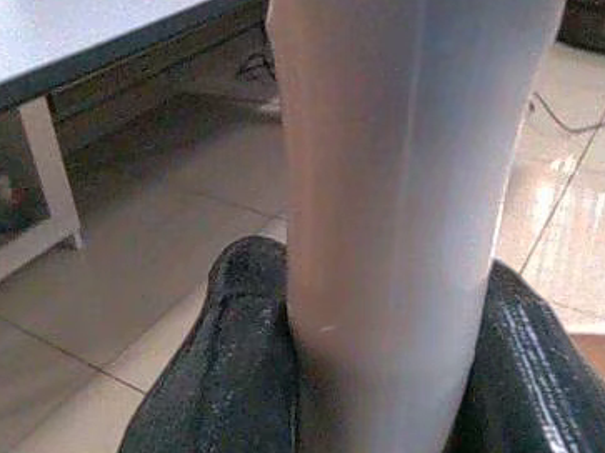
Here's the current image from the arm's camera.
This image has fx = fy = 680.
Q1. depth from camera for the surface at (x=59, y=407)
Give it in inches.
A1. 39.9 in

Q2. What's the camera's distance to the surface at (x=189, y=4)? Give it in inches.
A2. 20.4 in

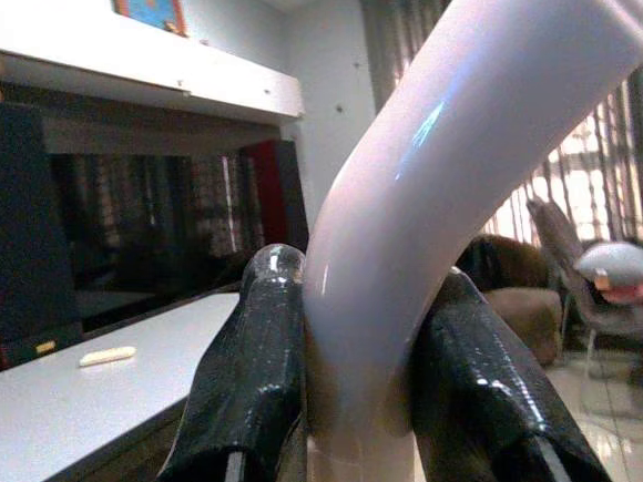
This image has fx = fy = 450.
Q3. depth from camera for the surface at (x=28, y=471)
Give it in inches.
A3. 22.8 in

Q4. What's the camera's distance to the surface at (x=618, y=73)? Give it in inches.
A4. 2.5 in

